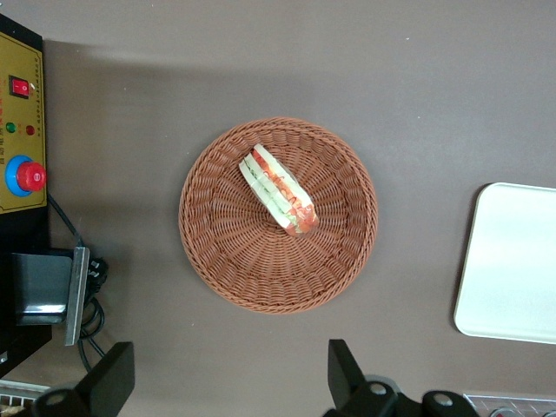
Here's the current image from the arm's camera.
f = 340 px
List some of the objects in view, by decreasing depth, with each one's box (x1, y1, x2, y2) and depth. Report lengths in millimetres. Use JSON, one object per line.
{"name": "white tray", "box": [454, 182, 556, 344], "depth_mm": 575}
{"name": "brown wicker basket", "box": [179, 118, 377, 314], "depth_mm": 544}
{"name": "yellow control box", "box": [0, 33, 47, 215], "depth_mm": 472}
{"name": "wrapped sandwich", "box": [239, 144, 319, 236], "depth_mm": 453}

